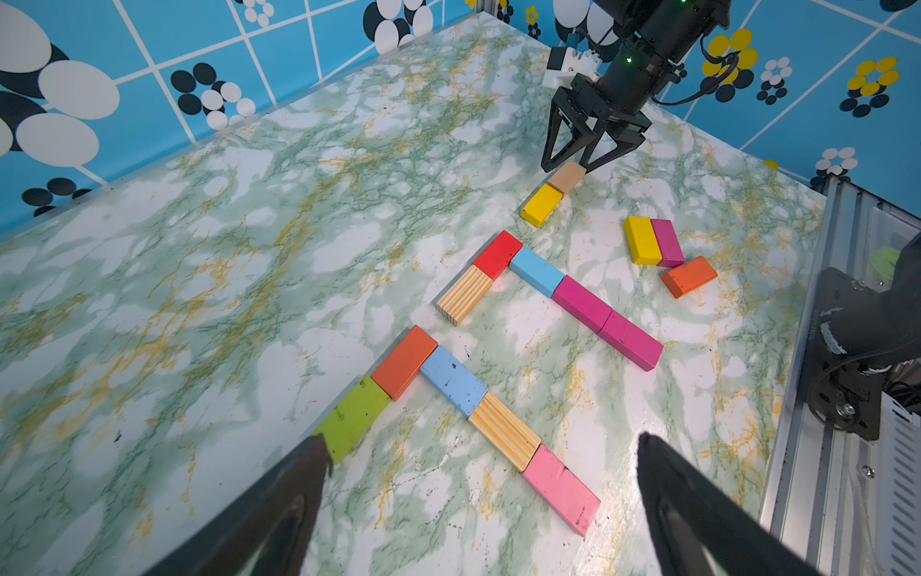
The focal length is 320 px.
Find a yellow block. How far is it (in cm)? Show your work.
Location: (641, 234)
Edges: (636, 216), (649, 265)
Size in pixels = √((649 − 636)² + (265 − 216)²) = 51 px
Physical size ≈ 6.3 cm
Depth = focal length × physical size / size in pixels = 320 × 6.3 / 51 = 39.5 cm
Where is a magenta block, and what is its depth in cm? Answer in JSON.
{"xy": [580, 303], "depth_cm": 34.9}
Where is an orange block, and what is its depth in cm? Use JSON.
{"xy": [692, 274], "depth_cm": 38.6}
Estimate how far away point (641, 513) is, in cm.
27.3
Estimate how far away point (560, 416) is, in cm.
30.5
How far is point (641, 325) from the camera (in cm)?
36.1
